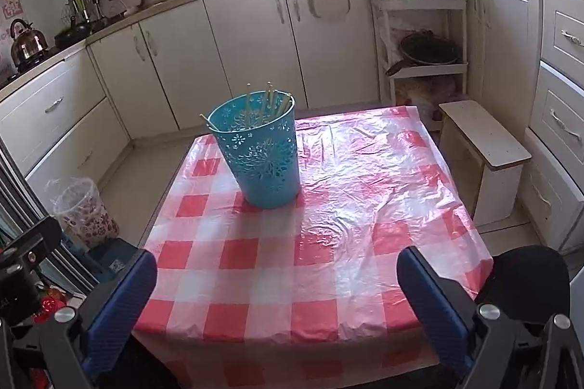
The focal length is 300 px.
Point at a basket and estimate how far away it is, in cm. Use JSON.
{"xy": [262, 158], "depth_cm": 41.9}
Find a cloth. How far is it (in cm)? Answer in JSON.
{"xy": [286, 300], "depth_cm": 34.5}
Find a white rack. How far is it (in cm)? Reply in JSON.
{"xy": [447, 6], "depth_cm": 84.9}
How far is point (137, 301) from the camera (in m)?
0.096
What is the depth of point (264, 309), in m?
0.338
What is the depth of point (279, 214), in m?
0.473
